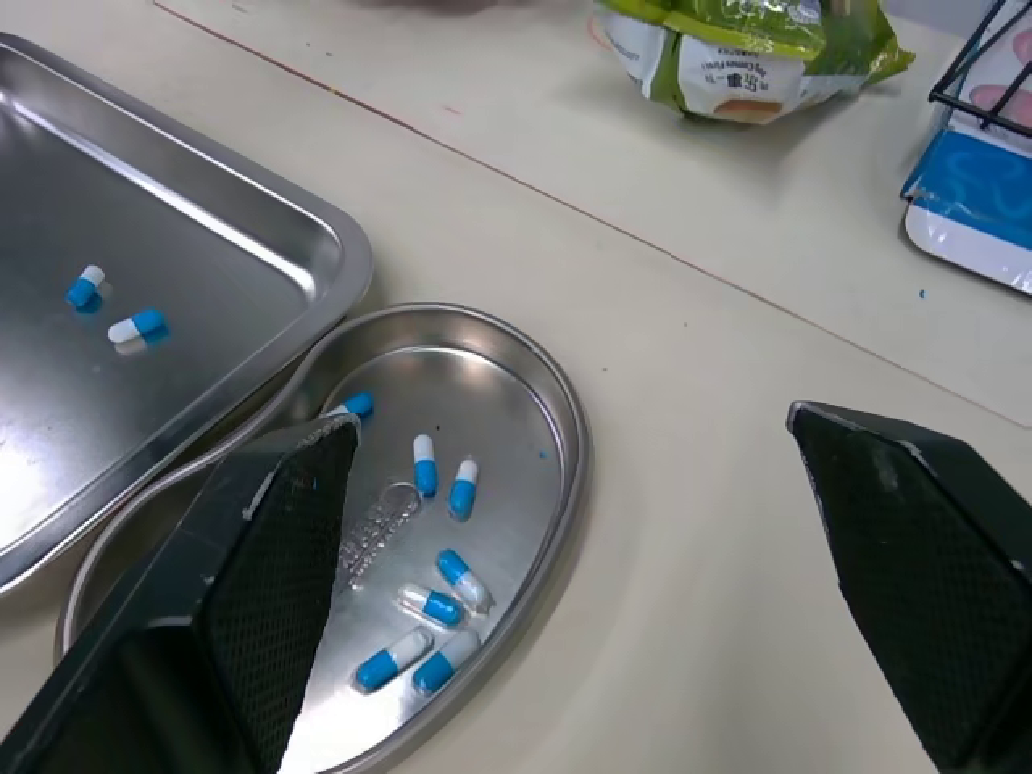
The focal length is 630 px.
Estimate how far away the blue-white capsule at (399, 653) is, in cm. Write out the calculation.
Real size ≈ 2.5 cm
Edge pixels: (357, 686), (429, 632)
Size in the image = sqrt((429 - 357)^2 + (686 - 632)^2) = 90 px
Depth = focal length * real size / size in the image = 630 * 2.5 / 90 = 17.5 cm
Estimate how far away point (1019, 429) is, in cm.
26.1
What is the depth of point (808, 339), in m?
0.28
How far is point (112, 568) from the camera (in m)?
0.18
